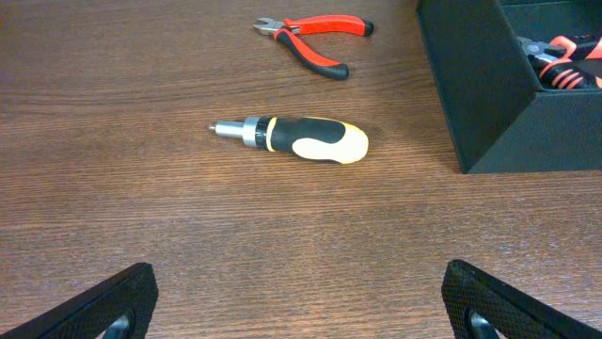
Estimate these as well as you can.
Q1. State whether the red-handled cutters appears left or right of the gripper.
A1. Right

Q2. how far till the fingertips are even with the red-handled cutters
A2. 24.1 centimetres

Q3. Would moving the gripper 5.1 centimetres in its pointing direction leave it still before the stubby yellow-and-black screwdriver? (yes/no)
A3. Yes

